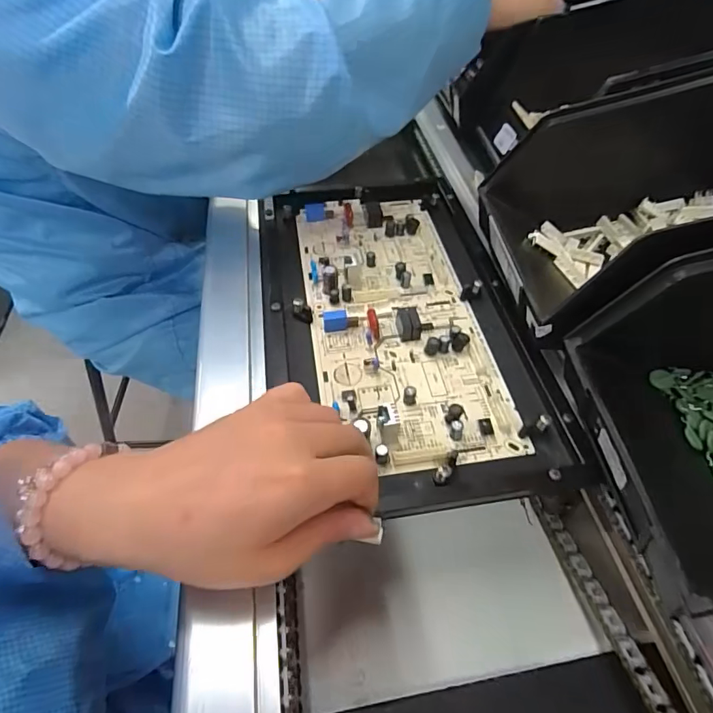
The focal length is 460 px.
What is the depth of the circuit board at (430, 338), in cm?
36.5
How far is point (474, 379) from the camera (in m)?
0.356
